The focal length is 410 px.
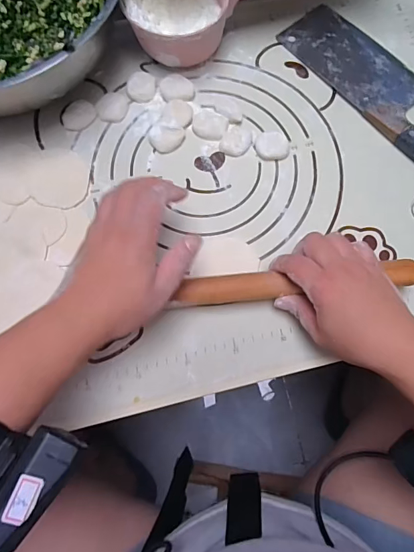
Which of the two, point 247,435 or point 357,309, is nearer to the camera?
point 357,309

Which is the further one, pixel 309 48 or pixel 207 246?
pixel 309 48

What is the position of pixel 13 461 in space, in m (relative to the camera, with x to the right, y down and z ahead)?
(-0.117, 0.111, 0.270)

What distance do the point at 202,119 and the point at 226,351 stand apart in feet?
0.834

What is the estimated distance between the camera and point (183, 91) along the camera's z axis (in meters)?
0.456

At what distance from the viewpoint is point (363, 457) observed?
1.402ft

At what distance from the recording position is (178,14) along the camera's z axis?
1.490 feet

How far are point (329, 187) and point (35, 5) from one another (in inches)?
16.03

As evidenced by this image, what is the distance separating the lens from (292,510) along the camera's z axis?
40.8cm

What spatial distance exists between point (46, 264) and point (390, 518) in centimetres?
42.1

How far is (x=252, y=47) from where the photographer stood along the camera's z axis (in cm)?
47.3

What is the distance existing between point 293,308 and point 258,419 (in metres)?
0.563

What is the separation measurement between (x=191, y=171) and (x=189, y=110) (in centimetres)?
7.4

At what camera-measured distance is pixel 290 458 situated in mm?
851

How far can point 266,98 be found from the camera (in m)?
0.461

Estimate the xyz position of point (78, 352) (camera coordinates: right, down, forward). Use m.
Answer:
(-0.087, 0.051, 0.294)

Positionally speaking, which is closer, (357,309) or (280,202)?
(357,309)

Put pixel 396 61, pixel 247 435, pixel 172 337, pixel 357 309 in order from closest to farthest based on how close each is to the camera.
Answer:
pixel 357 309
pixel 172 337
pixel 396 61
pixel 247 435

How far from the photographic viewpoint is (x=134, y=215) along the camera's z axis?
0.314 meters

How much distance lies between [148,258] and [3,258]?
19.8cm

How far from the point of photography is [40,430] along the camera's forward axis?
277 millimetres

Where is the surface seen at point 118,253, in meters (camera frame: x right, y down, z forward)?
(-0.064, -0.017, 0.304)

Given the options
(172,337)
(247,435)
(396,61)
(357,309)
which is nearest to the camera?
(357,309)
